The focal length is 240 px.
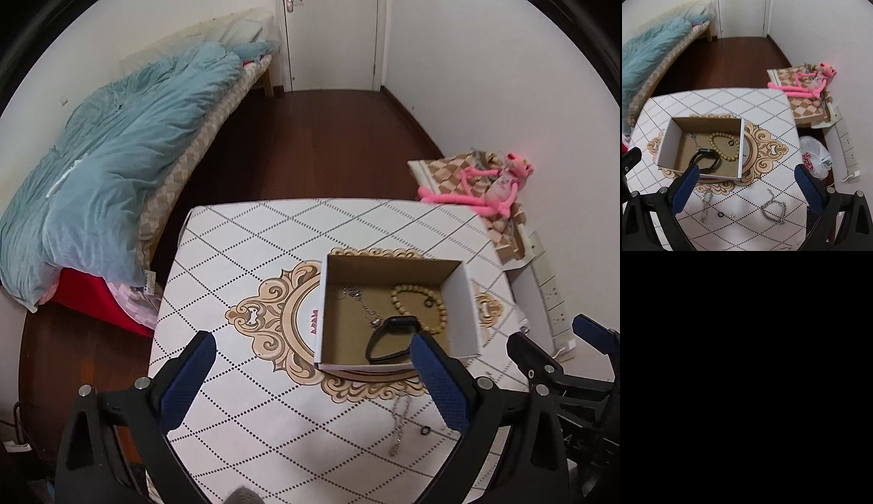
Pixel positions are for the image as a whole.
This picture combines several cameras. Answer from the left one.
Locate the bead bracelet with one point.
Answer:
(419,310)

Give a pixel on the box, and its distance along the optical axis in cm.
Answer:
[322,310], 23.0 cm

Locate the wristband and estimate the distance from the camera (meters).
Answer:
(391, 339), 0.277 meters

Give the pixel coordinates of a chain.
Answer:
[399, 427]

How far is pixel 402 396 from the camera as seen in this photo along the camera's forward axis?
0.242m

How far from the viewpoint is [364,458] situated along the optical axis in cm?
20.3

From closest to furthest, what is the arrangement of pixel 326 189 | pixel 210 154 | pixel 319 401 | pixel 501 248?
pixel 319 401, pixel 501 248, pixel 326 189, pixel 210 154

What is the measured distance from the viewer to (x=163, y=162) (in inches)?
17.57

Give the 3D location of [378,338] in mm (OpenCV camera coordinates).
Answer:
(84, 94, 281)

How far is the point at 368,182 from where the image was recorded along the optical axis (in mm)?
1103

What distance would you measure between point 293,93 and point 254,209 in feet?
6.792

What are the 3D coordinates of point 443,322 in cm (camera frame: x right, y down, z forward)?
(17.6, 8.0, 27.8)

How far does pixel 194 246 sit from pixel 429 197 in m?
0.698

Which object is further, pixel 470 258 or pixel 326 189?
pixel 326 189

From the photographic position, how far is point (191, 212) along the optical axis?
41.9cm

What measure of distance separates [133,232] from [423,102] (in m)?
1.670

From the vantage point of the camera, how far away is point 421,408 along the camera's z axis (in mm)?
230

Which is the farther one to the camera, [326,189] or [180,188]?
[326,189]

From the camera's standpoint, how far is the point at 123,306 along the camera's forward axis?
0.391m

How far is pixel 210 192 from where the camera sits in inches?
43.30

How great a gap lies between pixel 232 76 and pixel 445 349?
120.4 cm
